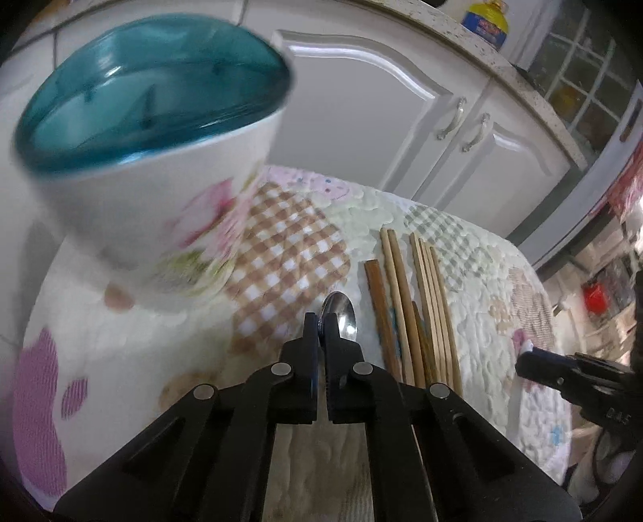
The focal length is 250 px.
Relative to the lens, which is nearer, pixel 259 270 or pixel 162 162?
pixel 162 162

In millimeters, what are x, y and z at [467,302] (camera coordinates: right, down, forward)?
(142, 38, 203)

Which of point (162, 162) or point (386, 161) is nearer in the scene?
point (162, 162)

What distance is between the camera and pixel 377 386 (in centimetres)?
6.9

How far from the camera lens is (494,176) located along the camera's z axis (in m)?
0.483

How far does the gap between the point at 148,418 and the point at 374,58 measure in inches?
19.62

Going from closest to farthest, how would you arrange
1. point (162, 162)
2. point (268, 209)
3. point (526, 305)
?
point (162, 162) → point (268, 209) → point (526, 305)

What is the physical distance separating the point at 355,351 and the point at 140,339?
12.0cm

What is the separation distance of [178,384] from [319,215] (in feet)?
0.540

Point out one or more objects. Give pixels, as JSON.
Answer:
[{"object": "metal spoon", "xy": [342, 315]}]

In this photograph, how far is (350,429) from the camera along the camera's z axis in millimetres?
118

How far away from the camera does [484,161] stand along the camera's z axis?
44.8cm

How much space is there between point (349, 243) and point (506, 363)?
0.646ft

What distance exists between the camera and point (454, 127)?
1.255ft

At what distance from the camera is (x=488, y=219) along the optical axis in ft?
2.020

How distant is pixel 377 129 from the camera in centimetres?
41.3

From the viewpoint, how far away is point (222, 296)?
145mm

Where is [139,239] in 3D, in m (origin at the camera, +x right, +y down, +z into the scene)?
(-0.056, -0.007, 0.063)
